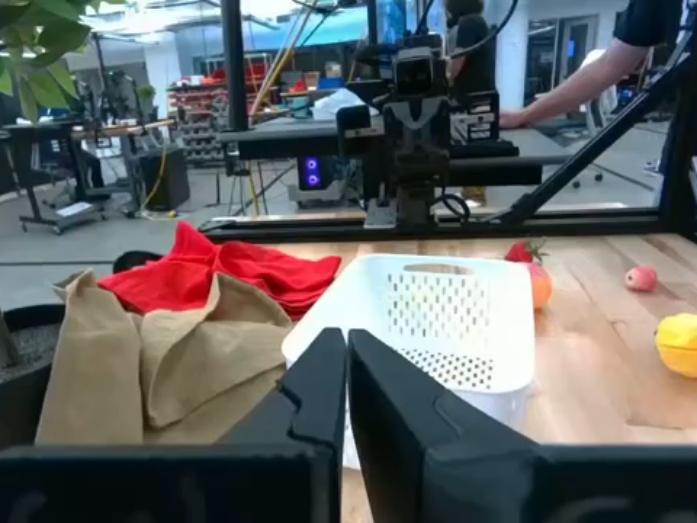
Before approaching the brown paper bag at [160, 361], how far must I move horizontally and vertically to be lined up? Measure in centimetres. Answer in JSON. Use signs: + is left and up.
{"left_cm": 10.8, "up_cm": -11.6}

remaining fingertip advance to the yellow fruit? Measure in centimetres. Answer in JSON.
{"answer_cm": 21.0}

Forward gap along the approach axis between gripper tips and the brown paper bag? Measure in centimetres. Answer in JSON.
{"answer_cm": 18.4}

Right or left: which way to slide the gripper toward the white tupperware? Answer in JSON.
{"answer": "right"}

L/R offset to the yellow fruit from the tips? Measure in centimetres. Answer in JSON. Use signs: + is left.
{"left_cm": -28.3}

